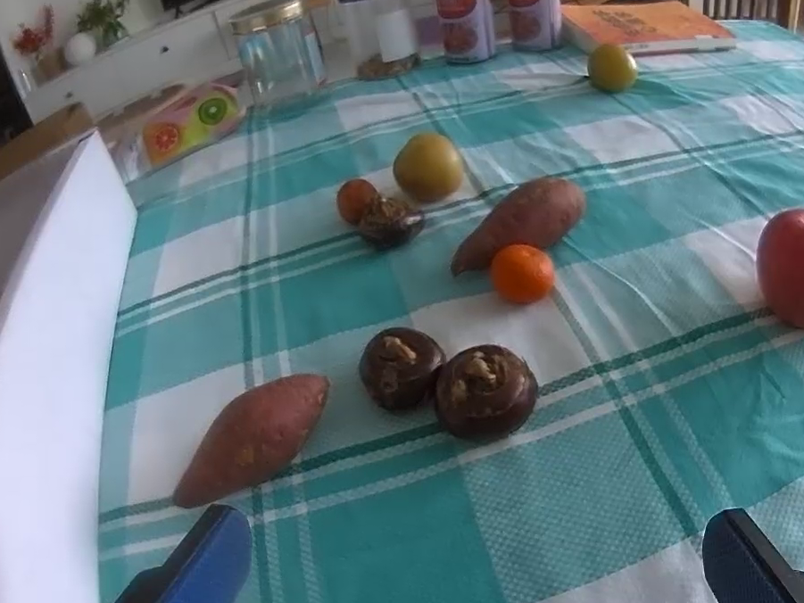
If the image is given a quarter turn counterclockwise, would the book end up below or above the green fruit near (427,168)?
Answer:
above
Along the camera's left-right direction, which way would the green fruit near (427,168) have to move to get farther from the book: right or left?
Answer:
left
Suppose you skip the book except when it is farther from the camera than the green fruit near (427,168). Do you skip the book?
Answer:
no
